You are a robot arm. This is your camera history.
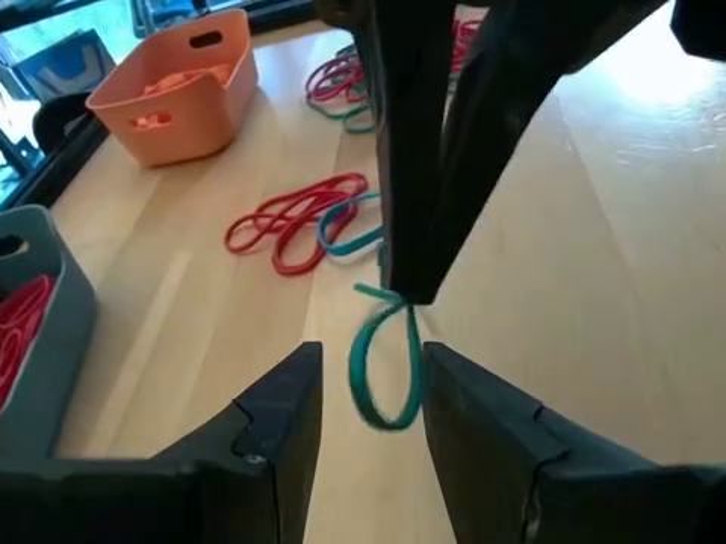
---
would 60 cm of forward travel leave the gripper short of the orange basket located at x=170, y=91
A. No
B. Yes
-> A
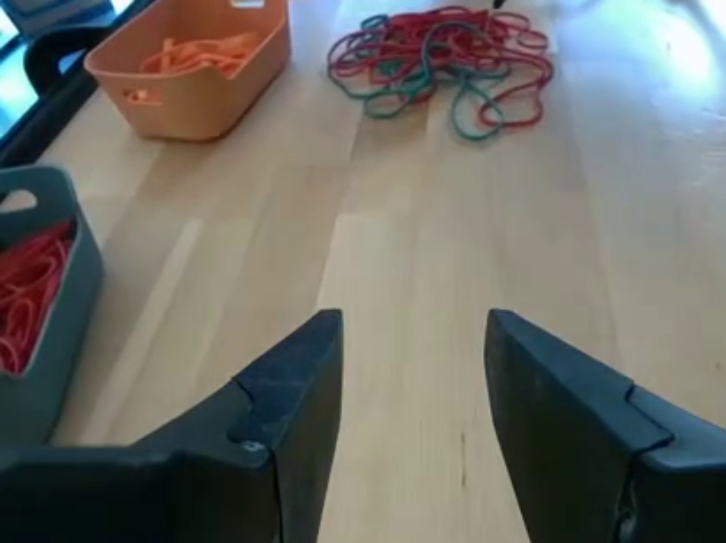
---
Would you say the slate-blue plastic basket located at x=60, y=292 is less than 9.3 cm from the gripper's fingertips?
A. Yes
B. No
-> B
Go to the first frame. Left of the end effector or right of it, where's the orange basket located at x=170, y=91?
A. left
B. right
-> A
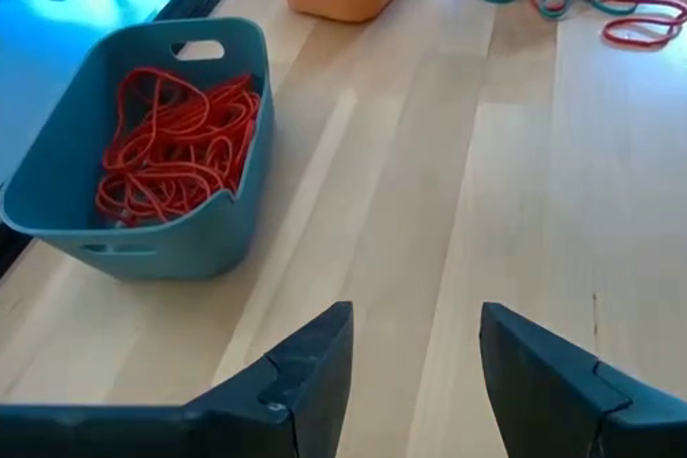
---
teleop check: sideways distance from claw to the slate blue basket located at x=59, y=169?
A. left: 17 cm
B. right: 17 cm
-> A
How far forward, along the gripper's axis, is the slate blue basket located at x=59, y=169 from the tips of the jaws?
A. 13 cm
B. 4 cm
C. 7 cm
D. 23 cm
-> A
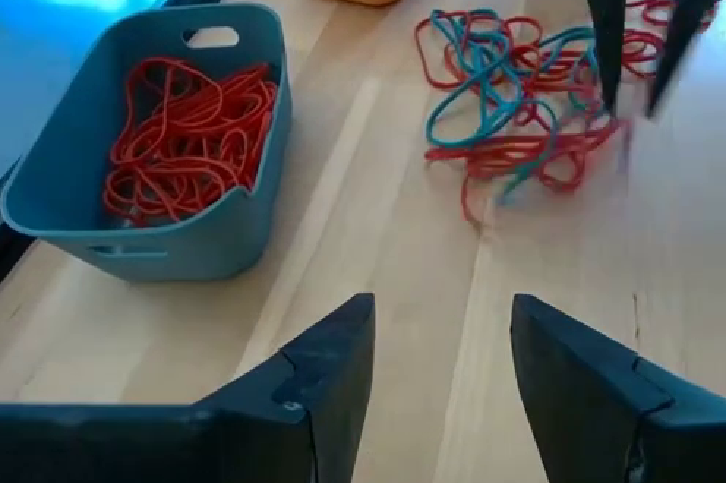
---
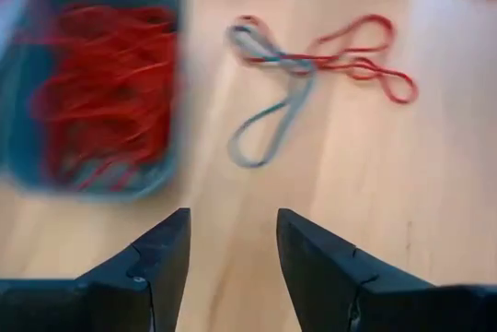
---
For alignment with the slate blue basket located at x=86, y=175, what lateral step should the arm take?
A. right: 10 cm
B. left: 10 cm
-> B
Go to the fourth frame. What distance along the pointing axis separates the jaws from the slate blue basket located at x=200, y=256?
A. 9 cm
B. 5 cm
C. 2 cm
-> A
